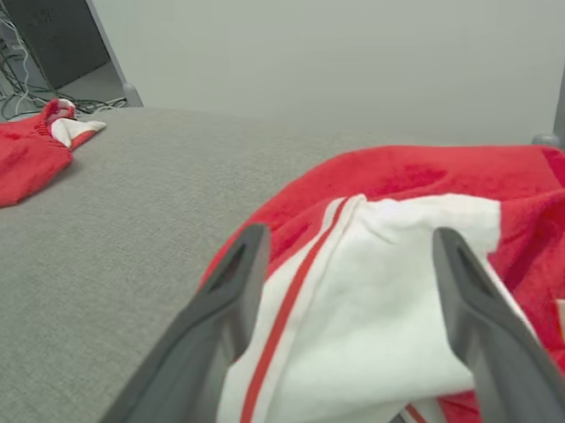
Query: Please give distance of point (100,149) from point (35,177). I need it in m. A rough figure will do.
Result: I'd say 0.08 m.
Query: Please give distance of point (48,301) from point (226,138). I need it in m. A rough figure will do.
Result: I'd say 0.23 m.
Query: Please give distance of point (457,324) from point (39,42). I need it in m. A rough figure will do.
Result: I'd say 2.16 m.
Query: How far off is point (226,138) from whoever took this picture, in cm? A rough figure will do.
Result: Maybe 45 cm.
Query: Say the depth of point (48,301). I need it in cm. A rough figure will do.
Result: It's roughly 28 cm from the lens.
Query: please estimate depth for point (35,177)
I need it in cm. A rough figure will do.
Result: 41 cm from the camera.
